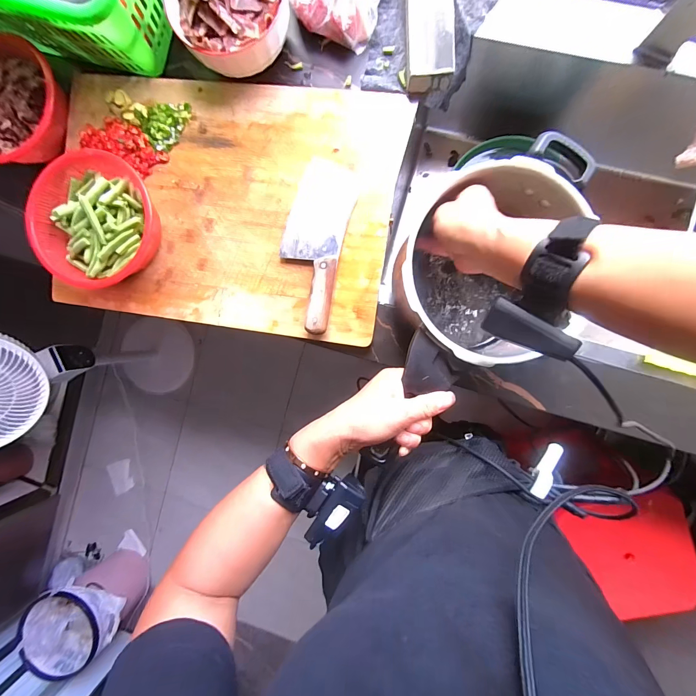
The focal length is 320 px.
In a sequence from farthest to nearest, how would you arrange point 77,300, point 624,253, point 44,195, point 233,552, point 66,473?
point 66,473 → point 77,300 → point 44,195 → point 233,552 → point 624,253

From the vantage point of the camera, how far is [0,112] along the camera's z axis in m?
0.454

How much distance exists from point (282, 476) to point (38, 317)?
130.0cm

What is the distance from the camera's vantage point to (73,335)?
1.249 metres

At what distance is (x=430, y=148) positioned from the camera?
0.649m

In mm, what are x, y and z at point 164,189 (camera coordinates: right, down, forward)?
(-265, -228, 465)

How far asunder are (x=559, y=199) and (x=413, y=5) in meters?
0.332

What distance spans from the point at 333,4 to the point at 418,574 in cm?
62.9

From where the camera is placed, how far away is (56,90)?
0.447m

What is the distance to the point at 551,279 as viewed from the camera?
222 millimetres

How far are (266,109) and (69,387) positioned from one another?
1.307 meters

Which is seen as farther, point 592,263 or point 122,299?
point 122,299

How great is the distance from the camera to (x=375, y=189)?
43.5 centimetres

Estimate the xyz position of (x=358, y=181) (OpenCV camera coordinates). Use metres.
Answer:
(0.014, -0.225, 0.435)

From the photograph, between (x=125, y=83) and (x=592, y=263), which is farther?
(x=125, y=83)

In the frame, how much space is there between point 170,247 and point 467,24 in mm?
511

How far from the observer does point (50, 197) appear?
433 mm

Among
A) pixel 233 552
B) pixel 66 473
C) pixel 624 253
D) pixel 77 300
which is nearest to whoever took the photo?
pixel 624 253

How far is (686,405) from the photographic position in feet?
1.663

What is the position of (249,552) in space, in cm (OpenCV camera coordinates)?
(-8.9, 18.6, 29.2)

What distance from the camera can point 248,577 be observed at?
0.295m

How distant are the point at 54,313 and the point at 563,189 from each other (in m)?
1.517

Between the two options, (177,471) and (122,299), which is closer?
(122,299)
